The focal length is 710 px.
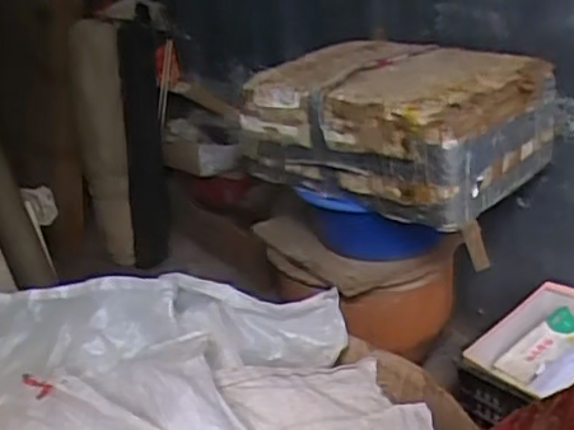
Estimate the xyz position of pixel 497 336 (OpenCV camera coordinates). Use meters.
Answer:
(0.442, 0.256, 1.524)

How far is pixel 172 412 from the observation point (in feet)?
2.662

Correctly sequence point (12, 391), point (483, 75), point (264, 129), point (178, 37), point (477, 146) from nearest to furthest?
point (12, 391)
point (477, 146)
point (483, 75)
point (264, 129)
point (178, 37)

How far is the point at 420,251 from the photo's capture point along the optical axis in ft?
5.260

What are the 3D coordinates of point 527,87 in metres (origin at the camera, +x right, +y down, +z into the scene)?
(0.460, -0.245, 1.384)

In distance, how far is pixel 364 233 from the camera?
155.9 centimetres

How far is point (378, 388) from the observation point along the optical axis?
0.893m

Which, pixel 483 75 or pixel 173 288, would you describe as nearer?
pixel 173 288

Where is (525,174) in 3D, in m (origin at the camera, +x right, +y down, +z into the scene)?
(0.478, -0.081, 1.455)

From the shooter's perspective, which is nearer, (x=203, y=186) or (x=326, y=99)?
(x=326, y=99)

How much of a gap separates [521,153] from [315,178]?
41.5 cm

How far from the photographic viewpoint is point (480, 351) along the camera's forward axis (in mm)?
1437

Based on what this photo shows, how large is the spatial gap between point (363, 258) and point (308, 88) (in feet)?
1.333

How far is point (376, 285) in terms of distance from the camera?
1.565m

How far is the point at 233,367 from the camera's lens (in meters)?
0.879

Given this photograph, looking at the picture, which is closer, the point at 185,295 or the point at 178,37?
the point at 185,295

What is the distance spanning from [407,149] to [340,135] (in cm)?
16.9

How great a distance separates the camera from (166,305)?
91.5cm

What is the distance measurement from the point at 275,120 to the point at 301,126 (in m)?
0.063

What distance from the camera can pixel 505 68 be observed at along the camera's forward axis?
1450 mm

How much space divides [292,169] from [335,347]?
27.56 inches

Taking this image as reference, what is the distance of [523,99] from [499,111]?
0.101 m

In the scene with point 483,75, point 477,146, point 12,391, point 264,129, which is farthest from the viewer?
point 264,129
